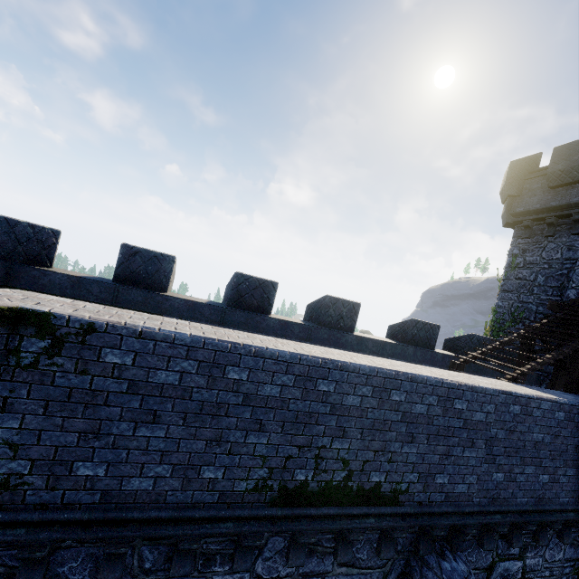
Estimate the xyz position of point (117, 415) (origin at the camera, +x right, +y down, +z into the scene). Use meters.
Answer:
(-2.27, 1.66, 3.81)

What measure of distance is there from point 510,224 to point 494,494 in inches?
544

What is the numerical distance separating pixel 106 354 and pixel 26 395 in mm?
959

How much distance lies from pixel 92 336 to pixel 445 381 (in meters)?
5.90

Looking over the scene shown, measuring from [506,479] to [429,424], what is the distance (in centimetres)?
271

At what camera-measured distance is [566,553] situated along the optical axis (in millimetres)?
8055

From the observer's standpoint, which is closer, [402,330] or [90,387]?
[90,387]

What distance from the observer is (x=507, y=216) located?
14.9 m

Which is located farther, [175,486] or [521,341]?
[521,341]

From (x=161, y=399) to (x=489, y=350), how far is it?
9693mm

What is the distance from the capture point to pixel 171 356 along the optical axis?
3.96 meters

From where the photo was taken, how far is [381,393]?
509 centimetres

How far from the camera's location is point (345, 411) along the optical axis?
4883 mm

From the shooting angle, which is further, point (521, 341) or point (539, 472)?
point (521, 341)

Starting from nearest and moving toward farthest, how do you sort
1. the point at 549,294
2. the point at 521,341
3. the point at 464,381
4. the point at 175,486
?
1. the point at 175,486
2. the point at 464,381
3. the point at 521,341
4. the point at 549,294

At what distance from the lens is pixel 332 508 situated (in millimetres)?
4926

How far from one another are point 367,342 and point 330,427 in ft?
17.0

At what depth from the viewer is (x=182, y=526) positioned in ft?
14.1

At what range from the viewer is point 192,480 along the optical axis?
4.18 metres

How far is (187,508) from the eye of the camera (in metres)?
4.19

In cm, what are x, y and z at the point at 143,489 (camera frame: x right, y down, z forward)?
(-201, 276, 399)

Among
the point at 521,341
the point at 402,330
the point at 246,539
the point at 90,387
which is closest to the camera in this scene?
the point at 90,387

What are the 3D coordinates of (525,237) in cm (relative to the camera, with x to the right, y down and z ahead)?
(1159, -256, 1423)
